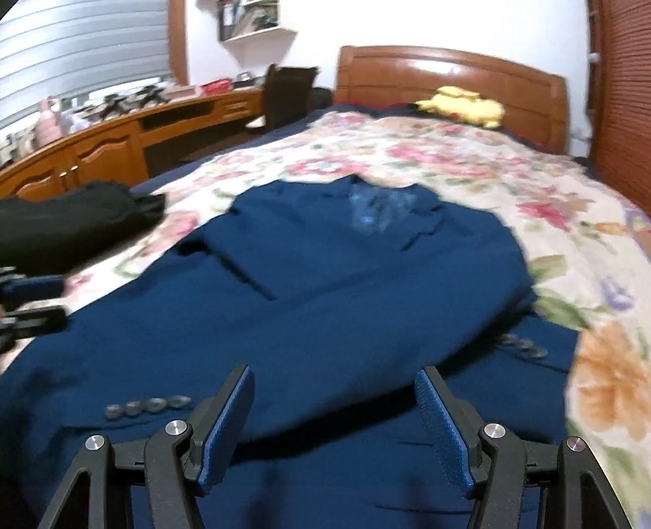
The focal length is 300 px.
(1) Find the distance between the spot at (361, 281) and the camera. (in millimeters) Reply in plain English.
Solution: Looks like 288mm.
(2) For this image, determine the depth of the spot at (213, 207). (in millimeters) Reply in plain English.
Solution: 522mm from the camera.
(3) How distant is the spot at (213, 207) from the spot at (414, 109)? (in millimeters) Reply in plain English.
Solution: Roughly 1299mm in a straight line.
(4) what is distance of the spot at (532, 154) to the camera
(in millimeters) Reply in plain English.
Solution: Roughly 1074mm.
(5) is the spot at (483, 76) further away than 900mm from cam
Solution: Yes.
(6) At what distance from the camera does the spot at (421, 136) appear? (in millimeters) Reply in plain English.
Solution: About 1198mm from the camera.
